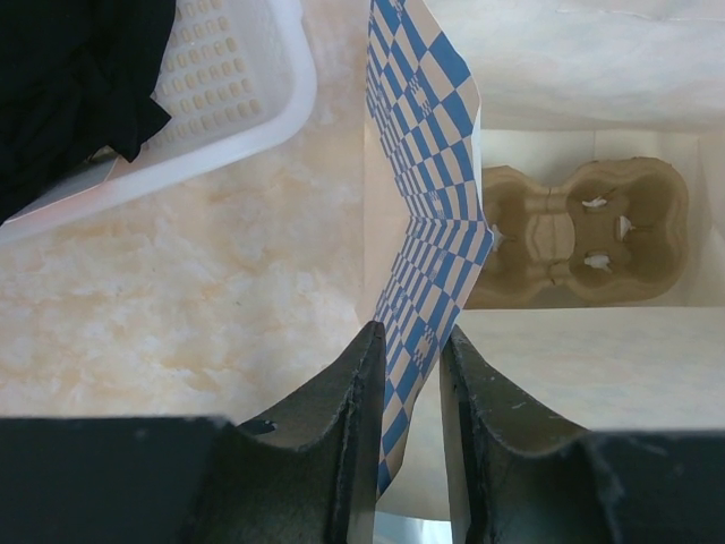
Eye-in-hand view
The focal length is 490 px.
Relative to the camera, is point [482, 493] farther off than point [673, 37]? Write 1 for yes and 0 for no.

0

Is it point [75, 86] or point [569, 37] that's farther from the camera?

point [75, 86]

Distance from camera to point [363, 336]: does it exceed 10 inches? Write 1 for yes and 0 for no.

0

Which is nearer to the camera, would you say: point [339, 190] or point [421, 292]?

point [421, 292]

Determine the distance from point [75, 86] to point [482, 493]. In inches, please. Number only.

13.3

